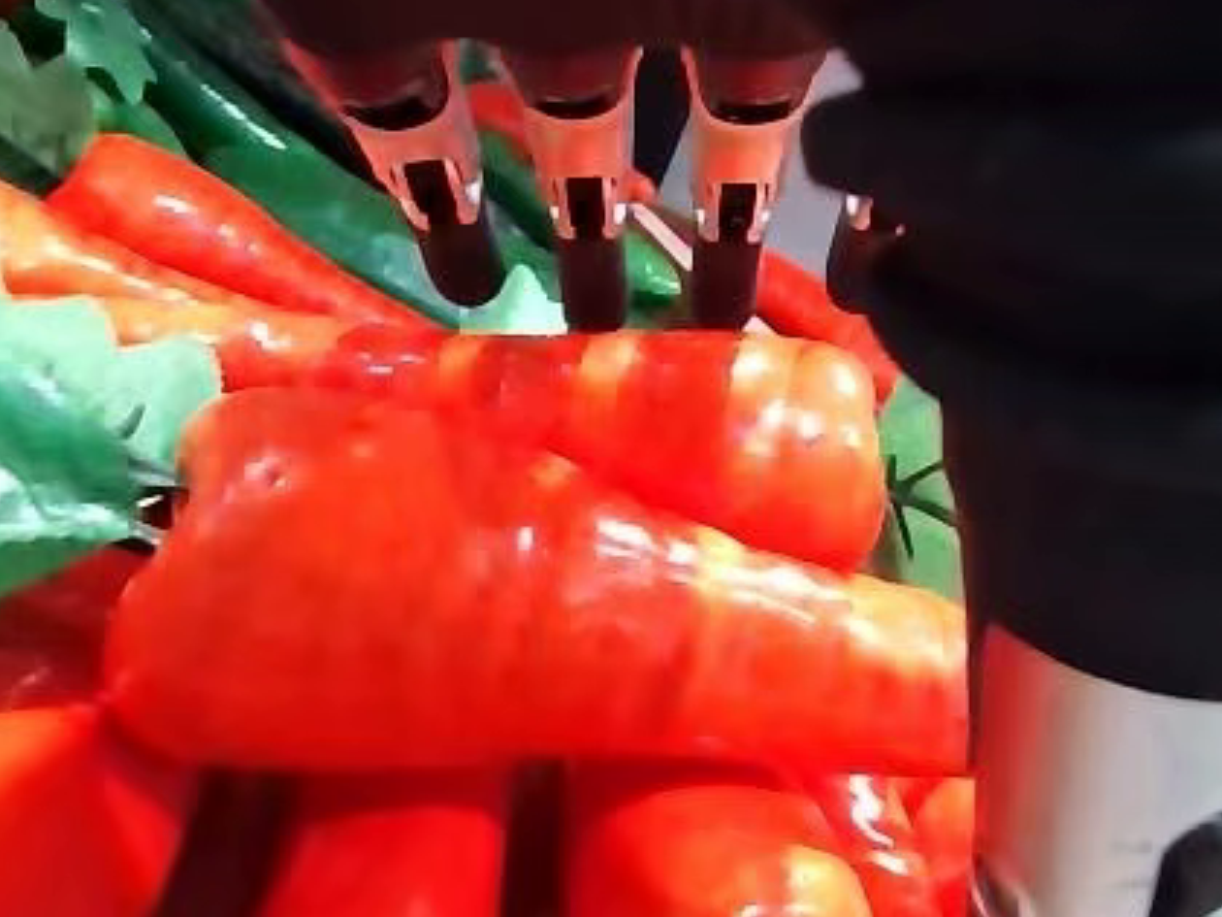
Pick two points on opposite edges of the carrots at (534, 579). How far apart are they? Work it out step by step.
Physical size ≈ 4.2 cm
Opposite edges: (533, 757), (536, 446)
Size in the image = sqrt((536 - 533)^2 + (757 - 446)^2) = 311 px
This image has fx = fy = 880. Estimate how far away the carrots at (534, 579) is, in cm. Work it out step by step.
Depth = focal length * physical size / size in the image = 880 * 4.2 / 311 = 11.9 cm
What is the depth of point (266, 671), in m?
0.104
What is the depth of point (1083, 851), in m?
0.084
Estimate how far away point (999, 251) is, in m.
0.057
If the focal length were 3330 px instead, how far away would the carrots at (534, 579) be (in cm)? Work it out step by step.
Depth = focal length * physical size / size in the image = 3330 * 4.2 / 311 = 45.0 cm
